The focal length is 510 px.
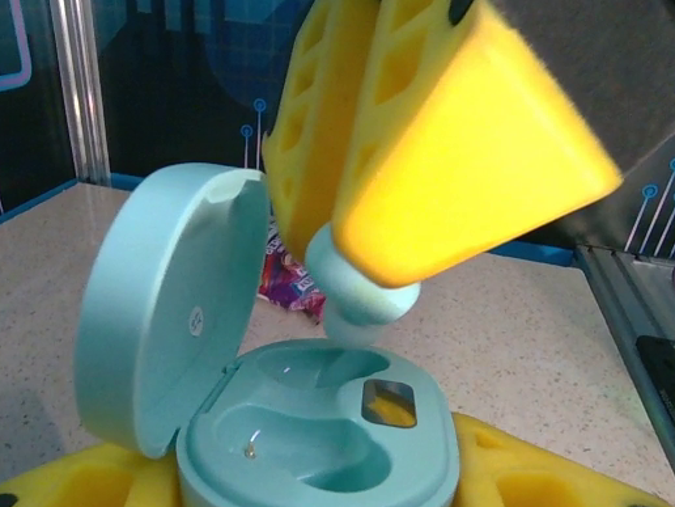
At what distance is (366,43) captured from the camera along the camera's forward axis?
105mm

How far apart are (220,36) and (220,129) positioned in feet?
0.413

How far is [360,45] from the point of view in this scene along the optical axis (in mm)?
104

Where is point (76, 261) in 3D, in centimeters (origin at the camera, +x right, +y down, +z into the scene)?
(-28.6, 0.9, 54.2)

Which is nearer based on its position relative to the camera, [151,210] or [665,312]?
[151,210]

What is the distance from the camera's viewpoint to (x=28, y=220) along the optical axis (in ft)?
2.017

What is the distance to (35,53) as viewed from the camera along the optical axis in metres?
0.659

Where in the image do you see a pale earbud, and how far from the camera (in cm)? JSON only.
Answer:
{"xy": [359, 300], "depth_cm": 8.2}

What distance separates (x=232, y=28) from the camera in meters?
0.670

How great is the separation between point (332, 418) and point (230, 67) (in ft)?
2.282

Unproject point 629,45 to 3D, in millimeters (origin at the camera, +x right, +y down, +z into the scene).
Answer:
(44, -31, 78)

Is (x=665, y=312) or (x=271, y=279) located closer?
(x=271, y=279)

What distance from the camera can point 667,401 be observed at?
42.8 centimetres

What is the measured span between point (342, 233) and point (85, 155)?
807mm

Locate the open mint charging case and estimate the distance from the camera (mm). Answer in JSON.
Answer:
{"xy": [313, 472], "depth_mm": 68}

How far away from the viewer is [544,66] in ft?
0.224

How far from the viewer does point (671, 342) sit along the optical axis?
502mm

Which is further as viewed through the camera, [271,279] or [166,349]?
[271,279]

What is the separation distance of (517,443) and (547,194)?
3.7cm
